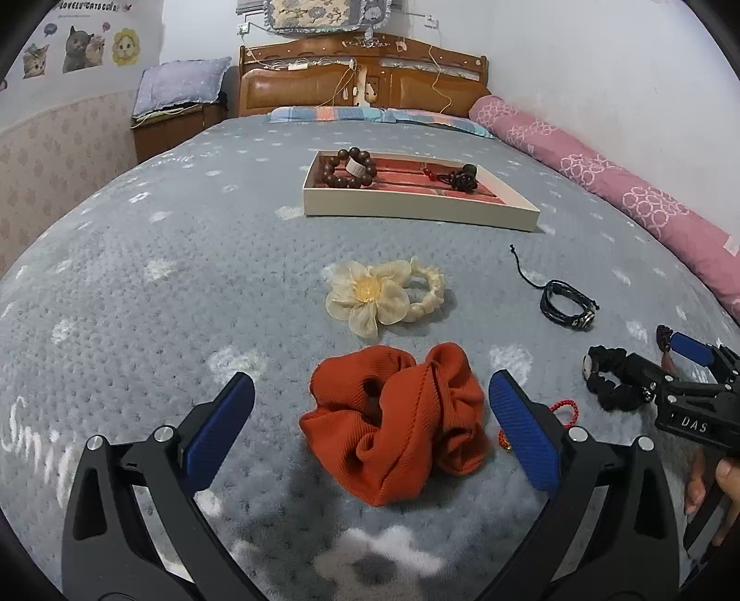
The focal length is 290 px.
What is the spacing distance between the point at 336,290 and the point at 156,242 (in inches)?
9.25

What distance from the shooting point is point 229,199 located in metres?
0.368

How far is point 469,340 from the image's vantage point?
0.198m

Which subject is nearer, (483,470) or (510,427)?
(510,427)

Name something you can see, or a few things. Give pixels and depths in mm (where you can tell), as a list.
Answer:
- grey bedspread (139,286): 202 mm
- brown bead bracelet (350,167)
- cream flower scrunchie (384,296): 193 mm
- orange scrunchie (397,420): 94 mm
- shallow tray (416,210): 340 mm

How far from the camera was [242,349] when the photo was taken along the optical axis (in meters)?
0.175

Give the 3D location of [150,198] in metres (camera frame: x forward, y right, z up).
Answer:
(0.379, -0.394, 0.173)

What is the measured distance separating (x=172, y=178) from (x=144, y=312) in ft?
1.515

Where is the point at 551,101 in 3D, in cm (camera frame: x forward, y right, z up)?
(105.6, 99.6, 105.9)

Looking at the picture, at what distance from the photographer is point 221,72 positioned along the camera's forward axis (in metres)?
1.249

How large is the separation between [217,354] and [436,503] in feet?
0.516

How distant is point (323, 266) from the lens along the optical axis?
255 mm

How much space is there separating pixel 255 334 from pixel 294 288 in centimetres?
5.6

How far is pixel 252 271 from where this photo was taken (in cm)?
24.1

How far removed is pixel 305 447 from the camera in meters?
0.127

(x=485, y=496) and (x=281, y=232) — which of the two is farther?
(x=281, y=232)

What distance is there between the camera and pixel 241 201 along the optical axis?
36.2 cm

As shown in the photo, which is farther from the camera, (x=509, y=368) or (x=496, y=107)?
(x=496, y=107)
